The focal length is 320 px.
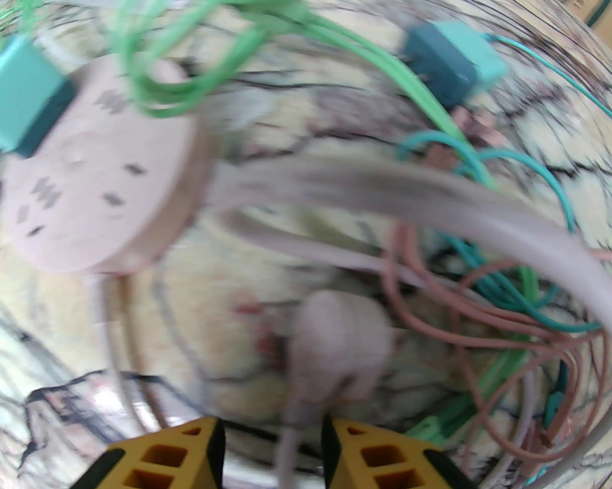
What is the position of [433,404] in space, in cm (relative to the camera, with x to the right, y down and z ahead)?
(6.5, 6.4, 10.7)

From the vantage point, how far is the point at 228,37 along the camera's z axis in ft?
0.466

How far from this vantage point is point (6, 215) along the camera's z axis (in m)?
0.101

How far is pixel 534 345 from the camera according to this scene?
3.72 inches

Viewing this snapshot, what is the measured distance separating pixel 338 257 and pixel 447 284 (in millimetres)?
47

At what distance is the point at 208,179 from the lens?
12.8cm

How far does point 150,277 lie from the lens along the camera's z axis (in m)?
0.122

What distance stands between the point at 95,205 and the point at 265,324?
7.6 centimetres

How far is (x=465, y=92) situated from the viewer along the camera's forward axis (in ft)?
0.373

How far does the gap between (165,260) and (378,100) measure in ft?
0.387

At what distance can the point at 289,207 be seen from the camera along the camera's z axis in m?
0.124

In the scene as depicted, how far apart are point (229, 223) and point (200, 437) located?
0.261 feet

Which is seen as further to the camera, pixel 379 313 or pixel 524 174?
pixel 524 174

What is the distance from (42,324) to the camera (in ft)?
0.398

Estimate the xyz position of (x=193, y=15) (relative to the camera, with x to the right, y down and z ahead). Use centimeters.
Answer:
(-4.9, -14.0, 14.8)

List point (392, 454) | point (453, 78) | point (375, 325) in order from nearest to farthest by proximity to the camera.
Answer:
point (392, 454)
point (375, 325)
point (453, 78)

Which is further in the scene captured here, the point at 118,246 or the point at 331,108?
the point at 331,108
